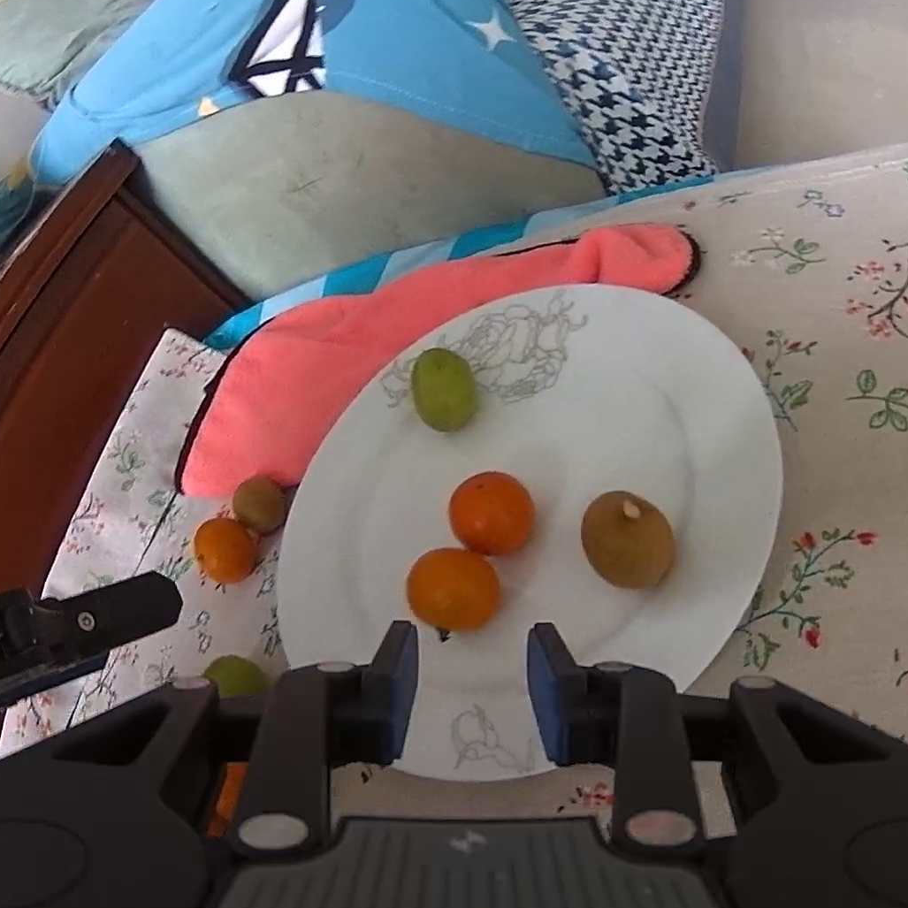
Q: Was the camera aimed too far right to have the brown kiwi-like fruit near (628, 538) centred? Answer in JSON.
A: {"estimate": "no"}
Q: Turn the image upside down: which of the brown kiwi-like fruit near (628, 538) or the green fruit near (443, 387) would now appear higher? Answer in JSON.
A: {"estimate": "the brown kiwi-like fruit"}
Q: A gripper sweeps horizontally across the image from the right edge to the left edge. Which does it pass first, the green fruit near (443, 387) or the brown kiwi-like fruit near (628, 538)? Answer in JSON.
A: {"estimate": "the brown kiwi-like fruit"}
